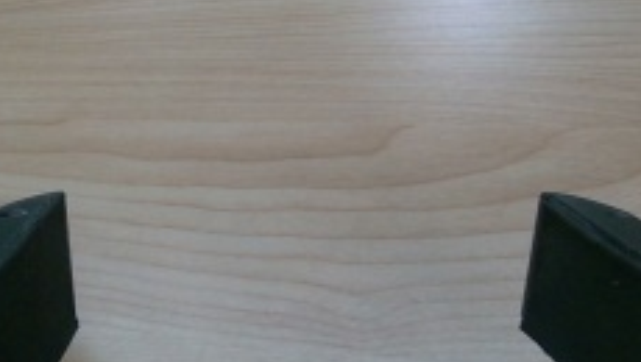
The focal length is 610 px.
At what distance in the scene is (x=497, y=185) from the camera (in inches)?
8.14

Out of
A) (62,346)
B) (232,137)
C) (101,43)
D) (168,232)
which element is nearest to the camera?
(62,346)

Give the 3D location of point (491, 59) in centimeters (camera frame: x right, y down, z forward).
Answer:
(6.4, -4.6, 23.8)

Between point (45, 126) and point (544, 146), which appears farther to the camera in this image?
point (45, 126)

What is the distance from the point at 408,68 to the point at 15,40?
0.597 ft

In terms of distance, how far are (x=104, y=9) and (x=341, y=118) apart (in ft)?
0.440

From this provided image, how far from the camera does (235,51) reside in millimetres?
254

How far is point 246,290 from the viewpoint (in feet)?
0.626

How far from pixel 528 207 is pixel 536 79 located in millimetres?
56

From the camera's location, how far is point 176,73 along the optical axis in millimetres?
250

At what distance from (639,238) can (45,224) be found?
0.079 metres

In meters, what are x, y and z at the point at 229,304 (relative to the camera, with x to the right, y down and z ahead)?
(-0.029, 0.039, 0.189)

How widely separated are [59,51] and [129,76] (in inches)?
1.66

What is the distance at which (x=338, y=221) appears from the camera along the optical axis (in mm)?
203

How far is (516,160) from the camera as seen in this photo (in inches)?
8.34

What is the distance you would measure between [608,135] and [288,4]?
13.8 cm

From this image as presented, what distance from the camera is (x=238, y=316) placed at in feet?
0.610

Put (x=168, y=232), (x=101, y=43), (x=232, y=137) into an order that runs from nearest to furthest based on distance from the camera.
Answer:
(x=168, y=232), (x=232, y=137), (x=101, y=43)

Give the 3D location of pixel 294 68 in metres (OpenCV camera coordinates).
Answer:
(-0.011, -0.045, 0.245)

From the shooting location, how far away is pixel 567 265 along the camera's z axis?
0.088 meters

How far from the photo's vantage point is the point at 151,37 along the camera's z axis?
264 mm

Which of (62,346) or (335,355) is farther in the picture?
(335,355)
